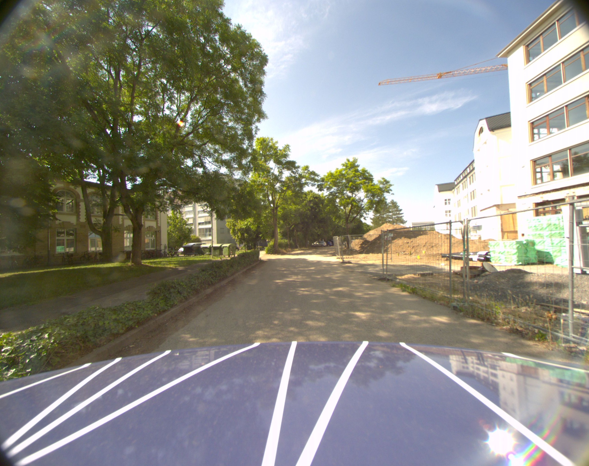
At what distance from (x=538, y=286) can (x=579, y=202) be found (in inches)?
831

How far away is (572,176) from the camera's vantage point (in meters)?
17.7

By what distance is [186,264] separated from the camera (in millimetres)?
14474

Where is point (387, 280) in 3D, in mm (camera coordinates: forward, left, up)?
(7894, -3509, -1784)

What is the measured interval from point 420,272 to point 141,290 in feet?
40.0

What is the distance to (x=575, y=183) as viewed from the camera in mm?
17267

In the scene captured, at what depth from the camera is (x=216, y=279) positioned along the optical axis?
749 centimetres

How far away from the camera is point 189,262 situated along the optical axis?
644 inches

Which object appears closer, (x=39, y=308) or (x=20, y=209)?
(x=39, y=308)

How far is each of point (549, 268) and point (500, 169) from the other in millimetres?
28701

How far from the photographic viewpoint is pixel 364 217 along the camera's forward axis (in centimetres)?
2946

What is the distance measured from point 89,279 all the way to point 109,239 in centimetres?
946

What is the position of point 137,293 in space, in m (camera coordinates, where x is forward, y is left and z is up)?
(6.73, 5.02, -1.94)

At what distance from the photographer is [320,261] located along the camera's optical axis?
1758 centimetres

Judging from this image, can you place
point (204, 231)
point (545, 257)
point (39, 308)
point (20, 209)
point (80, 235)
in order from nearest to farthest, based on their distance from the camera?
point (39, 308), point (20, 209), point (545, 257), point (80, 235), point (204, 231)

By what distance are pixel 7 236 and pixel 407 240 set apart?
2676 cm

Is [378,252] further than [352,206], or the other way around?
[352,206]

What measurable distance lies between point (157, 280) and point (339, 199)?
23.6 metres

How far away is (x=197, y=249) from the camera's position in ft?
79.4

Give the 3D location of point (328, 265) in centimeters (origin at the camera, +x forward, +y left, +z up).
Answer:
(1479, -239, -227)

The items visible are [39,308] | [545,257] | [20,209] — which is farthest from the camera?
[545,257]

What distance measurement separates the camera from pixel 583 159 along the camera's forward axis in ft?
66.9

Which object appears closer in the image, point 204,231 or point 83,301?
point 83,301
